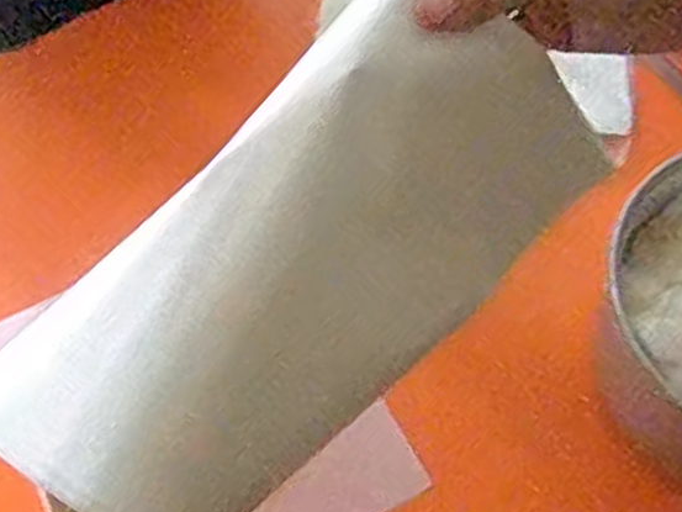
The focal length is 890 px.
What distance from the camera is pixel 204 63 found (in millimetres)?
908

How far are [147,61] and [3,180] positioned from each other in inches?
7.41

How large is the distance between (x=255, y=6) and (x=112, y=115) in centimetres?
18.3

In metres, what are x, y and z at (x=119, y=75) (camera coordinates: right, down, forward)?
(-0.222, -0.179, 0.882)

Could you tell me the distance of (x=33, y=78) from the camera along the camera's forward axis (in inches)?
33.27

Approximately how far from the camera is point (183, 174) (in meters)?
0.918

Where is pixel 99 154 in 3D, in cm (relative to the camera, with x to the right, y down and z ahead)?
(-24.3, -10.1, 88.3)

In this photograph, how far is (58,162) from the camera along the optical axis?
2.819 feet

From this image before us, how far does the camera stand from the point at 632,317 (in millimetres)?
567

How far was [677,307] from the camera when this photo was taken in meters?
0.585

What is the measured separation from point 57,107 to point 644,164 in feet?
1.774

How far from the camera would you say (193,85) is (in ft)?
2.986

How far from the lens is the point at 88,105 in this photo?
872 mm

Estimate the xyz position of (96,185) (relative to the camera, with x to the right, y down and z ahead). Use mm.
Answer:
(-245, -70, 881)

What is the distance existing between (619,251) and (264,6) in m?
0.492

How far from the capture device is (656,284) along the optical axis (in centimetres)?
58.9
